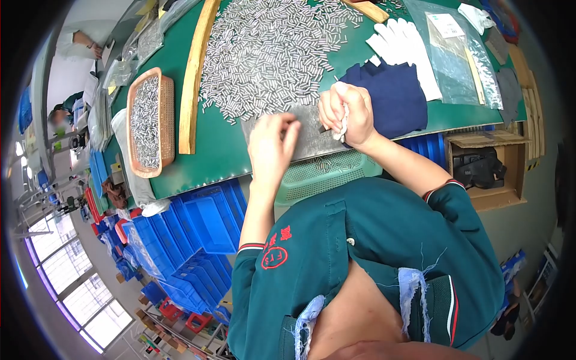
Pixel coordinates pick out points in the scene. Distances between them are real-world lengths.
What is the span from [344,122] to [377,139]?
61 millimetres

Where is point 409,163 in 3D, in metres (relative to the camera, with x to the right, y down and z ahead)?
(0.187, -0.033, 0.241)

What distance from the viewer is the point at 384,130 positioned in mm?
252

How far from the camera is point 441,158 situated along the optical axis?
0.444 m

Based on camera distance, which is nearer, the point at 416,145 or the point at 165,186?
the point at 165,186

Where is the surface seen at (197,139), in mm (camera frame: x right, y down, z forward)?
(-223, -111, 398)

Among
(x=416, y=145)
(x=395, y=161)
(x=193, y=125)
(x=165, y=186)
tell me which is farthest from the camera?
(x=416, y=145)

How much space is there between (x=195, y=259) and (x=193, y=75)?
5.144ft

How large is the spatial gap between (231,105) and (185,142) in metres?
0.146

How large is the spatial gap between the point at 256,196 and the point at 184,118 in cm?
26.7

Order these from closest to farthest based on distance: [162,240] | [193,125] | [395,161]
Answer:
1. [395,161]
2. [193,125]
3. [162,240]

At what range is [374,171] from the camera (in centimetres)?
38.8

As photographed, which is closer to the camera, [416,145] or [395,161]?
[395,161]

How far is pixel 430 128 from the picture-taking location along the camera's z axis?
9.95 inches

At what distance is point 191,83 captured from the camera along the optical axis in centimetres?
33.5

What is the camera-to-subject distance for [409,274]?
0.395 ft

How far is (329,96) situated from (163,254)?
3.840 feet

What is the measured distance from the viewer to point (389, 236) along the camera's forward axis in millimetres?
167

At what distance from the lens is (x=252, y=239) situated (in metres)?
0.338

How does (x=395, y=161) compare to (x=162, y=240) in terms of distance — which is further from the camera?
(x=162, y=240)

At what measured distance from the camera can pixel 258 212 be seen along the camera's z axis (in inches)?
12.47

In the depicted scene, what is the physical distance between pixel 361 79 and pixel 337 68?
47 millimetres

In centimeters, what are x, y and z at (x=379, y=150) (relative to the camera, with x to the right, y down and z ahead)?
(13.1, -5.0, 24.1)
